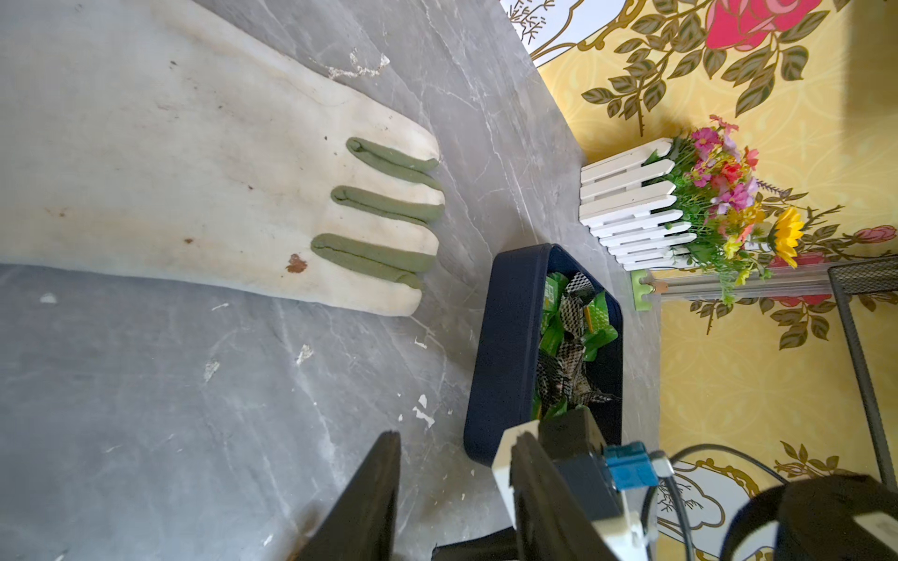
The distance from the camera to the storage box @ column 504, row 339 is 268 millimeters.
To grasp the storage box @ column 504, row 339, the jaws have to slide right.
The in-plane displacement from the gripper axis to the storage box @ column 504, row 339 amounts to 46 millimeters right and 81 millimeters down.
